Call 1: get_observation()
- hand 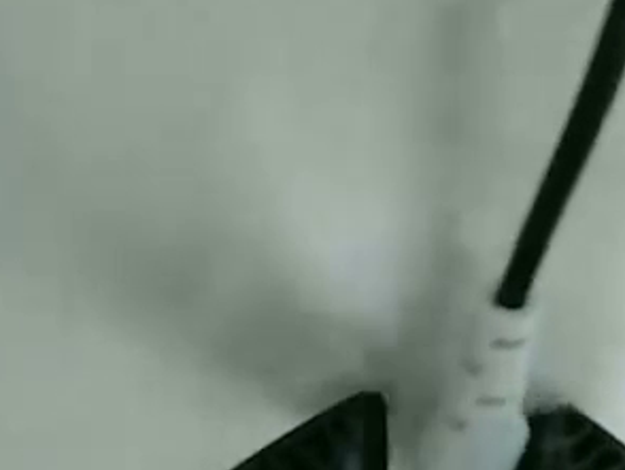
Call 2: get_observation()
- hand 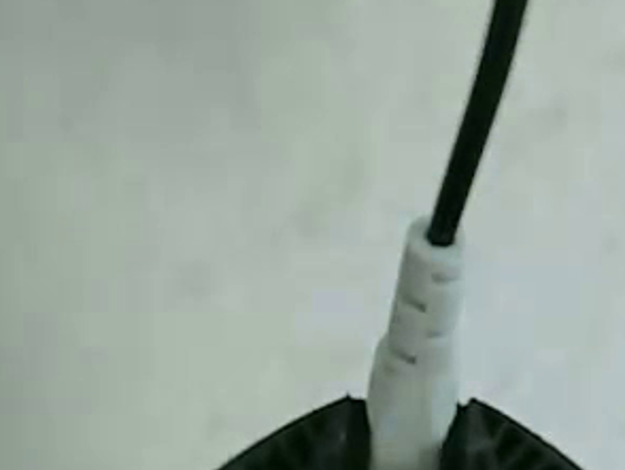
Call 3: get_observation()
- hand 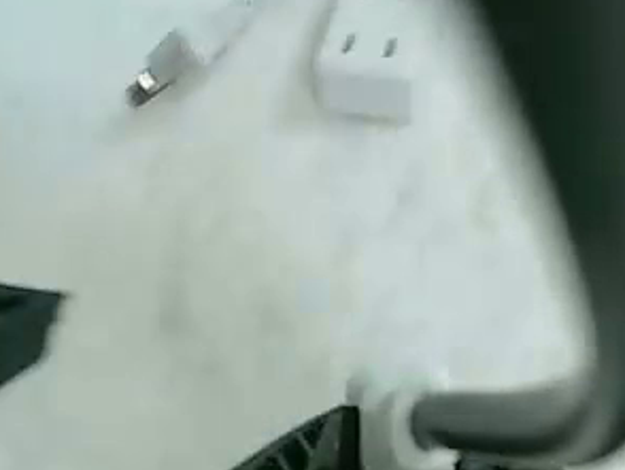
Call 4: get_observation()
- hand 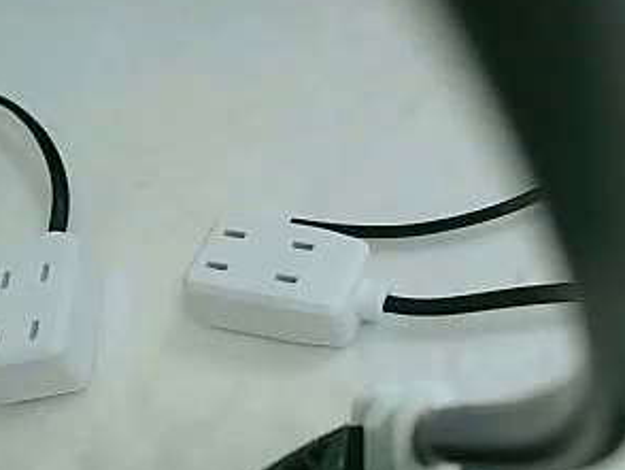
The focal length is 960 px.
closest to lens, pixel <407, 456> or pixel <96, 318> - pixel <407, 456>
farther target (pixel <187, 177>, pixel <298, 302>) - pixel <187, 177>
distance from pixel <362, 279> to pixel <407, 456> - 14.0cm
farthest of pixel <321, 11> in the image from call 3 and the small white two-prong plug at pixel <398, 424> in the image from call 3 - pixel <321, 11> in the image from call 3
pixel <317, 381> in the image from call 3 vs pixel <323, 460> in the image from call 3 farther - pixel <317, 381> in the image from call 3
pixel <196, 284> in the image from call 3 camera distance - 26.3cm
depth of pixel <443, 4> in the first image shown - 10.2cm
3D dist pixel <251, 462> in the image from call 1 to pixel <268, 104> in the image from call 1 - 4.1cm
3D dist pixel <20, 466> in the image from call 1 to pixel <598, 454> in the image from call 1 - 8.3cm
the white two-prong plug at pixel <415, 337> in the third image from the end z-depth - 11.9cm
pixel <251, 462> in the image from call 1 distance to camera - 11.2cm
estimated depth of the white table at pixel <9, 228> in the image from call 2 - 24.1cm
